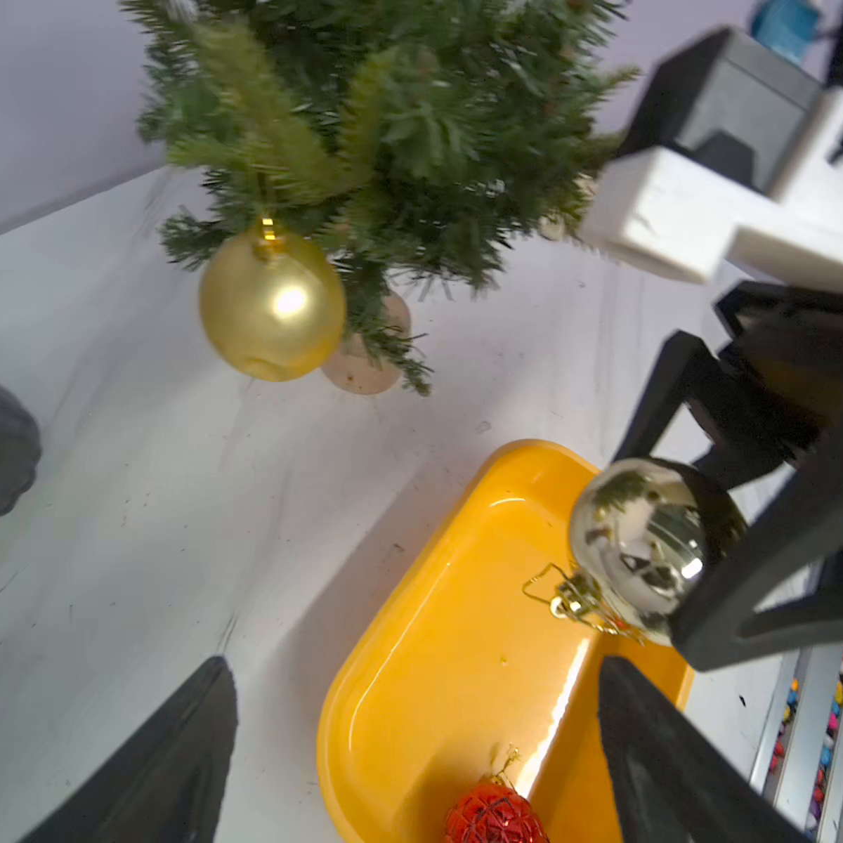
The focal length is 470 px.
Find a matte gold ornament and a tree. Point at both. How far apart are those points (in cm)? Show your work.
Matte gold ornament: pixel (274, 296), depth ≈ 17.4 cm
Tree: pixel (395, 124), depth ≈ 15.7 cm
Gap across the image ≈ 6.7 cm
Depth gap = 17.4 - 15.7 = 1.7 cm
Total distance = √(gap across the image² + depth gap²) = √(6.7² + 1.7²) = 6.9 cm
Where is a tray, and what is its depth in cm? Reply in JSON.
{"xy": [470, 677], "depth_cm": 31.1}
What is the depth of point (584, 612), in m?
0.162
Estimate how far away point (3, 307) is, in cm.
38.9
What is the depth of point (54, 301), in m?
0.401
